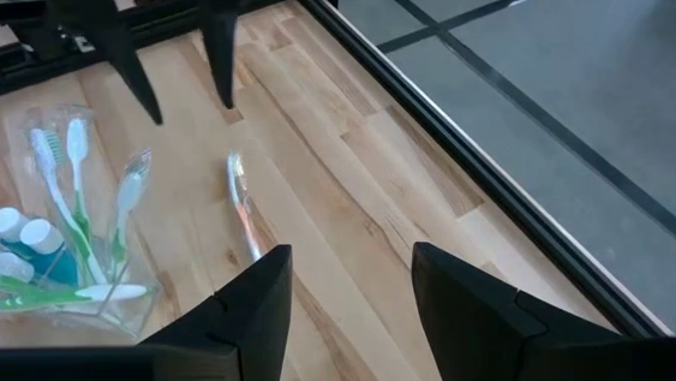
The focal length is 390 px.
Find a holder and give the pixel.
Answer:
(120, 307)

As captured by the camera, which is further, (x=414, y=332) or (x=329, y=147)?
(x=329, y=147)

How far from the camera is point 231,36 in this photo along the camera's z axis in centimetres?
23.8

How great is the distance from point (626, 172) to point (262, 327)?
187.6 cm

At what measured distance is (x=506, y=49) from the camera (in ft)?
6.337

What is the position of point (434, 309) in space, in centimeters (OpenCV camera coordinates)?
(2.4, 2.9, 9.8)

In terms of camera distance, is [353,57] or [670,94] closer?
[353,57]

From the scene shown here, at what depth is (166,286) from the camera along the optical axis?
369 mm

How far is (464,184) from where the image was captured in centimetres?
45.1

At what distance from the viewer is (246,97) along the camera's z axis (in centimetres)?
51.1

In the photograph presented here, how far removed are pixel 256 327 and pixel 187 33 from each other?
2.007 feet

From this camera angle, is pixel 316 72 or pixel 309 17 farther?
pixel 309 17

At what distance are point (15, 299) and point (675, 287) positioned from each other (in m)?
1.703

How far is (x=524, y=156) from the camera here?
1.573 m

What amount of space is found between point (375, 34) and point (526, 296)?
203.3 cm

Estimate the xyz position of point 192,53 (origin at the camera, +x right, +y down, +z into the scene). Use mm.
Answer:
(-208, -196, 555)

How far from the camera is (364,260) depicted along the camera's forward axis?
1.297 feet

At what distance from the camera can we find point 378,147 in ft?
1.561
